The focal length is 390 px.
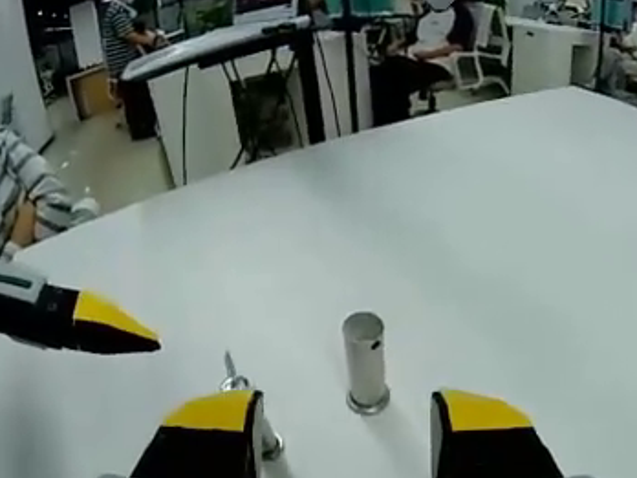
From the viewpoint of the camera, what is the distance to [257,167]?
511 mm

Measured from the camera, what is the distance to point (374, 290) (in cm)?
29.1

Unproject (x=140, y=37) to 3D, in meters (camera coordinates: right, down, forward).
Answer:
(-1.437, -1.590, 2.559)

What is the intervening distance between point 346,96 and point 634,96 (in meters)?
3.003

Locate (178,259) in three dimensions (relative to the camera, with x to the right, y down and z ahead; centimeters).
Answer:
(-13.4, 2.0, 35.6)

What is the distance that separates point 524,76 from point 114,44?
141.34 inches

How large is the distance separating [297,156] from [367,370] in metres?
0.384

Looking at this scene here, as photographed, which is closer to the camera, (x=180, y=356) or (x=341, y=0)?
(x=180, y=356)

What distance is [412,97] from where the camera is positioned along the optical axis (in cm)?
233.5

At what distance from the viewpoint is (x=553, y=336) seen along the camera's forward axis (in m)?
0.226

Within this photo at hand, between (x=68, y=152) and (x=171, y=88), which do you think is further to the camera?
(x=68, y=152)

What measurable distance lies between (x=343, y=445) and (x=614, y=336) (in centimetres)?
20.1

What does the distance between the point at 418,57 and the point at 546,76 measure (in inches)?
56.24

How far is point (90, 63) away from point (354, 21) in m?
4.422

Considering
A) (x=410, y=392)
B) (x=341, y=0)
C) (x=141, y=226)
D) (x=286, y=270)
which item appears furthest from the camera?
(x=341, y=0)

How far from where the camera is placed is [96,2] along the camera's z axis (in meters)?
3.805

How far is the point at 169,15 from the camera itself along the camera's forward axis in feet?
11.741

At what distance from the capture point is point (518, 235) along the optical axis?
322mm

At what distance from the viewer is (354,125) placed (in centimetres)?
187.5

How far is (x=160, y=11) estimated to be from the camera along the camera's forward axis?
3545 mm

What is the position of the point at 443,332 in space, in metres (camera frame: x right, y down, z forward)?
(0.084, 0.064, 0.248)

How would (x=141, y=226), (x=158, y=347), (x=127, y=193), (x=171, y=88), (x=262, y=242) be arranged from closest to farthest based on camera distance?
(x=158, y=347)
(x=262, y=242)
(x=141, y=226)
(x=171, y=88)
(x=127, y=193)

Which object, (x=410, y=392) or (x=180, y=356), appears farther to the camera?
(x=180, y=356)
